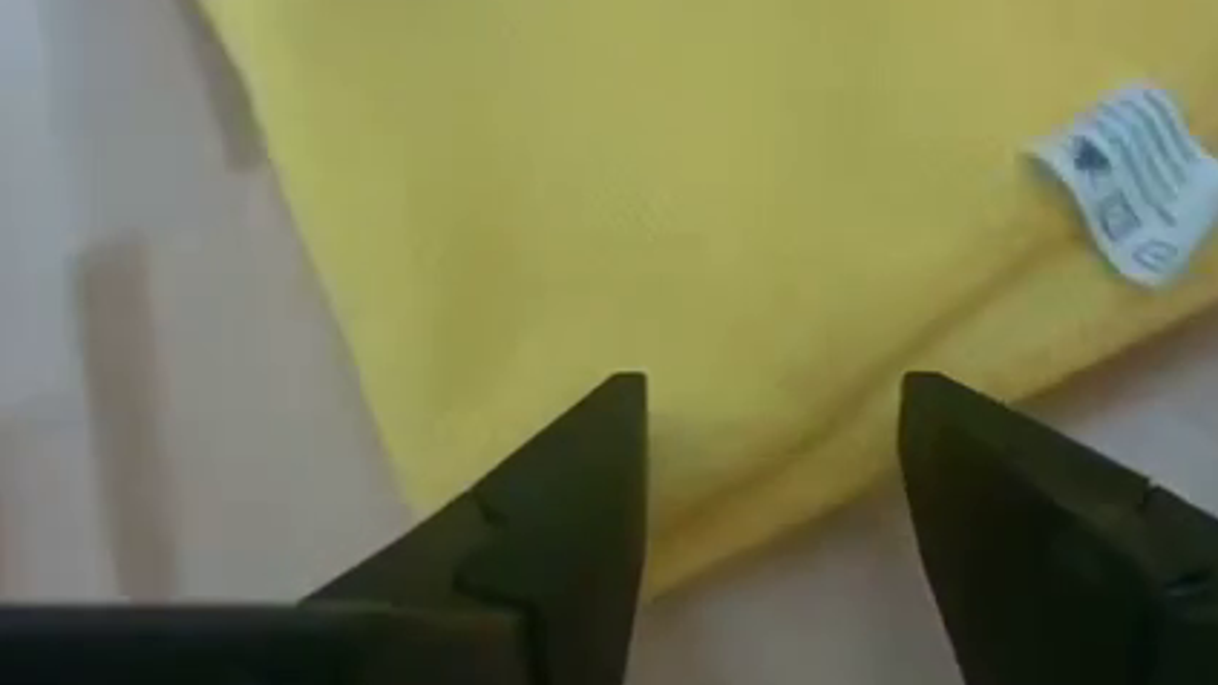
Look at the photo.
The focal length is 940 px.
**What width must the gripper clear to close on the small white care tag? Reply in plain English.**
24 millimeters, roughly.

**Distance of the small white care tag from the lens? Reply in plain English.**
The depth is 121 millimeters.

